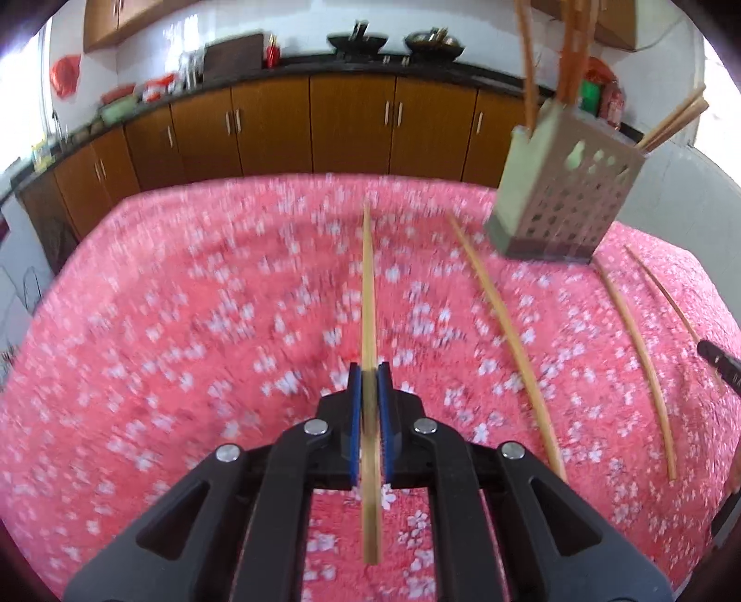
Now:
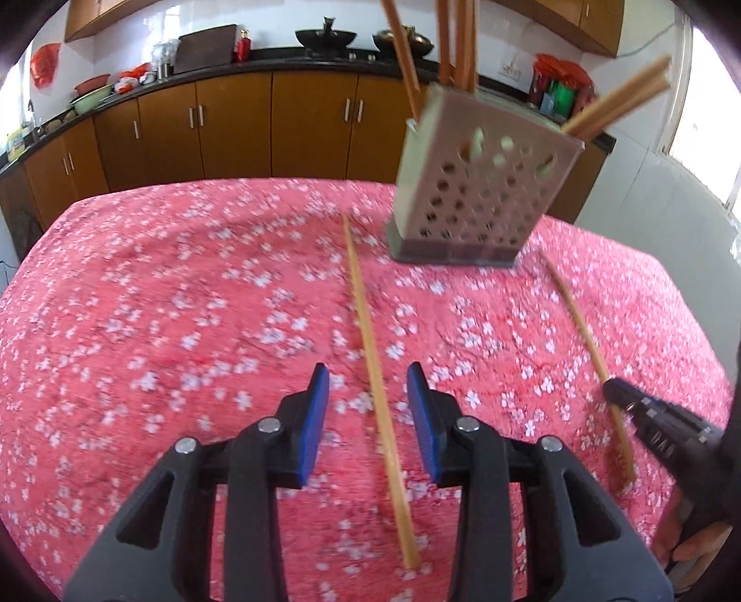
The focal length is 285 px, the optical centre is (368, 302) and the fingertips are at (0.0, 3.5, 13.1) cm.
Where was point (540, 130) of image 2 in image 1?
[621, 144]
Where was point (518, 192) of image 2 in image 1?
[602, 197]
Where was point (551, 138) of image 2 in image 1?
[628, 151]
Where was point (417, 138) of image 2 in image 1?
[528, 148]
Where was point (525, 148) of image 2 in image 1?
[610, 159]
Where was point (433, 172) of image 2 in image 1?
[544, 180]
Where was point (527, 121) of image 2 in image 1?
[612, 136]
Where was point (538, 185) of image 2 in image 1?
[615, 190]
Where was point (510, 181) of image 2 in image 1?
[597, 187]
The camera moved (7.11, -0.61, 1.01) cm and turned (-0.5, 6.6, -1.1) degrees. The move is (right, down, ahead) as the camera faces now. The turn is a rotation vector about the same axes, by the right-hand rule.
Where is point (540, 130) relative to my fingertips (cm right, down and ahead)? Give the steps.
Match in image 1: (621, 144)
Lens distortion: too large to triangulate
Depth by eye: about 14.1 cm
Right of the camera: about 11.7 cm
Down from the camera: about -11.7 cm
Offset = (right, down, depth) - fingertips = (11.7, -11.7, 14.1) - (0.0, 3.5, 13.1) = (11.7, -15.2, 1.0) cm
Would the fingertips close on that exact spot? no
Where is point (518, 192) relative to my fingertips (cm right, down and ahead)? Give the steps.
Match in image 1: (602, 197)
Lens distortion: too large to triangulate
Depth by eye: about 18.6 cm
Right of the camera: about 11.5 cm
Down from the camera: about -8.4 cm
Offset = (right, down, depth) - fingertips = (11.5, -8.4, 18.6) - (0.0, 3.5, 13.1) = (11.5, -11.9, 5.5) cm
Would the fingertips close on that exact spot? no
